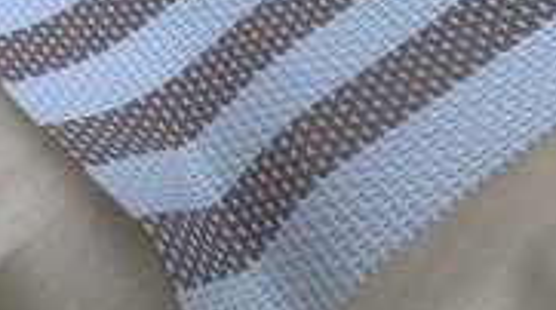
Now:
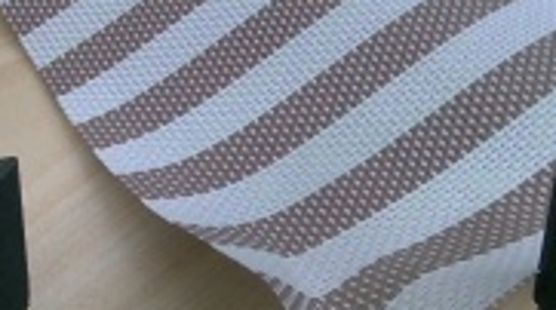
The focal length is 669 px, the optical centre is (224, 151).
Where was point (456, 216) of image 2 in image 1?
out of view
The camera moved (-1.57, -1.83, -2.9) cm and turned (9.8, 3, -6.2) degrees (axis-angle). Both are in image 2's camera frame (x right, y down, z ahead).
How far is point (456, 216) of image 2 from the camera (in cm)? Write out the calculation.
Same point in image 1: out of view, so can't triangulate
Depth ≈ 12.0 cm
